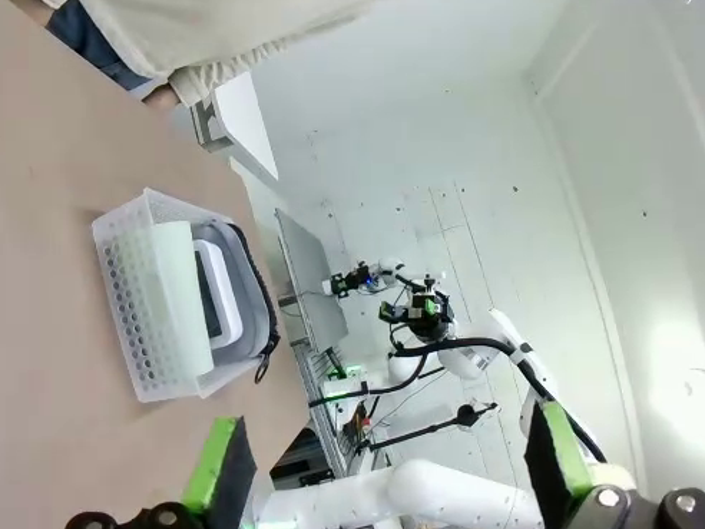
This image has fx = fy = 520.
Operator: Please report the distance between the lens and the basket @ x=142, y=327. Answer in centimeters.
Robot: I'd say 48.3 cm.
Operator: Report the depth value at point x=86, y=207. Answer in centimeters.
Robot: It's roughly 48.7 cm from the lens.
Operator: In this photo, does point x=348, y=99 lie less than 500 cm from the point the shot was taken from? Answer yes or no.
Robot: yes
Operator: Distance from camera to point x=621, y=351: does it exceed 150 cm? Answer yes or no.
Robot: yes
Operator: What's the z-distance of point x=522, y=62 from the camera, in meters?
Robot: It's roughly 3.316 m from the lens.
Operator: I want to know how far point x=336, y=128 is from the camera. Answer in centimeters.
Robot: The camera is 371.4 cm from point x=336, y=128.
